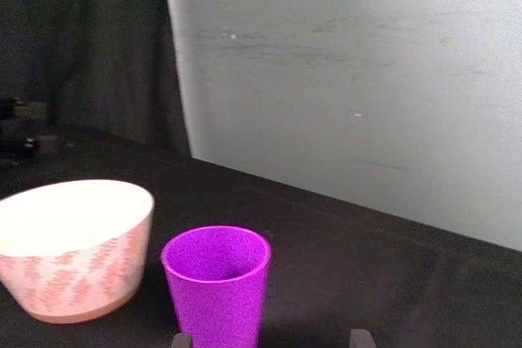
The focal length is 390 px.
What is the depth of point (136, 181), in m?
0.575
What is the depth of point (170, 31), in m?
0.892
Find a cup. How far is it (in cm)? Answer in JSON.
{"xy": [217, 299], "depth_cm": 21.7}
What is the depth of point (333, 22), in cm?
72.3
